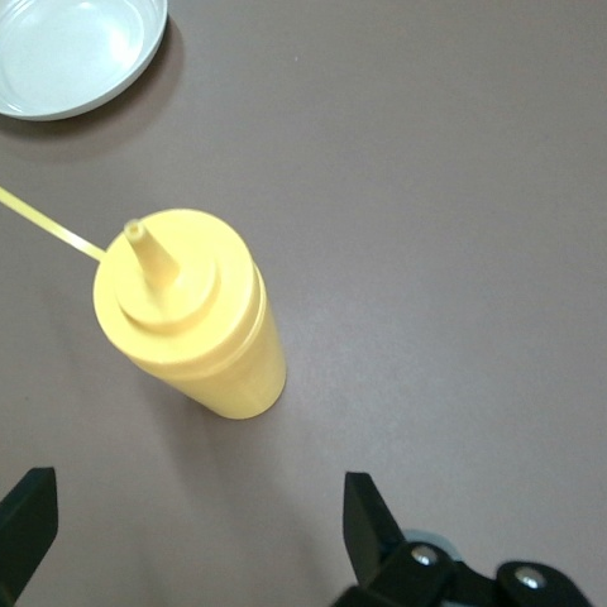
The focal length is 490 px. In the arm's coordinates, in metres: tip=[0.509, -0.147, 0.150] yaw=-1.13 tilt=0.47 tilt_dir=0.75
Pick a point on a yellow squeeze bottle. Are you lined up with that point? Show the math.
Yellow squeeze bottle: at (181, 304)
Where the gripper would land: (256, 476)
Gap right in the image: about -0.004 m
Gap up in the image: about 0.058 m
Image right, in the arm's axes = (cos(yaw), sin(yaw)) = (cos(-1.13), sin(-1.13)) = (0.427, -0.904)
Image up, in the arm's axes = (-sin(yaw), cos(yaw)) = (0.904, 0.427)
Move = gap right * image right + gap up * image up = -0.004 * (0.427, -0.904) + 0.058 * (0.904, 0.427) = (0.051, 0.028) m
New position = tip + move = (0.509, -0.147) + (0.051, 0.028) = (0.560, -0.119) m
Length of the move = sqrt(0.051^2 + 0.028^2) = 0.058 m
Lined up (within 0.02 m)? 0.058 >= 0.02, so no
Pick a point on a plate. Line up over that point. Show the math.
Plate: at (36, 60)
Where the gripper would land: (256, 476)
Gap right in the image: about -0.194 m
Gap up in the image: about 0.366 m
Image right, in the arm's axes = (cos(yaw), sin(yaw)) = (cos(-1.13), sin(-1.13)) = (0.427, -0.904)
Image up, in the arm's axes = (-sin(yaw), cos(yaw)) = (0.904, 0.427)
Move = gap right * image right + gap up * image up = -0.194 * (0.427, -0.904) + 0.366 * (0.904, 0.427) = (0.248, 0.332) m
New position = tip + move = (0.509, -0.147) + (0.248, 0.332) = (0.757, 0.185) m
Length of the move = sqrt(0.248^2 + 0.332^2) = 0.414 m
Already lined up (within 0.02 m)? 0.414 >= 0.02, so no
